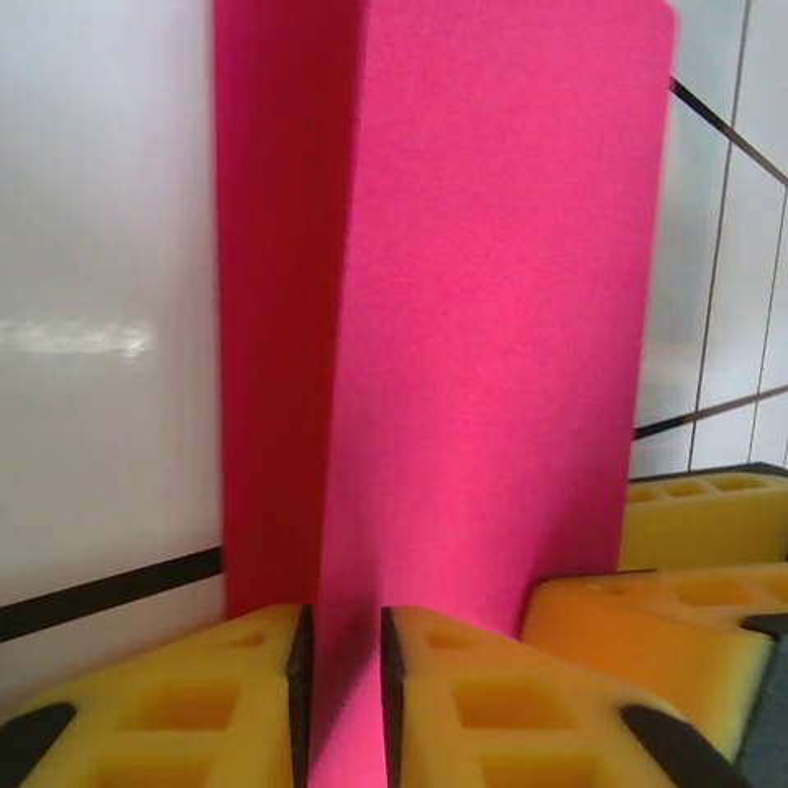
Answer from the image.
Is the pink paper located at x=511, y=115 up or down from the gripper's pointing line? Go up.
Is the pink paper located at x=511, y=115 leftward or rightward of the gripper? Right, as far as I can tell.
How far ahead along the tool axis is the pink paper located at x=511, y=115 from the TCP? 3 centimetres or so.
